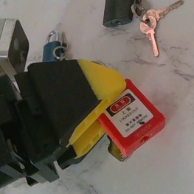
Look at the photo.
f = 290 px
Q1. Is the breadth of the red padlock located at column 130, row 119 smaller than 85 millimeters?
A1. yes

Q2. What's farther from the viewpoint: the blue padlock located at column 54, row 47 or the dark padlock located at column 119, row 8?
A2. blue padlock

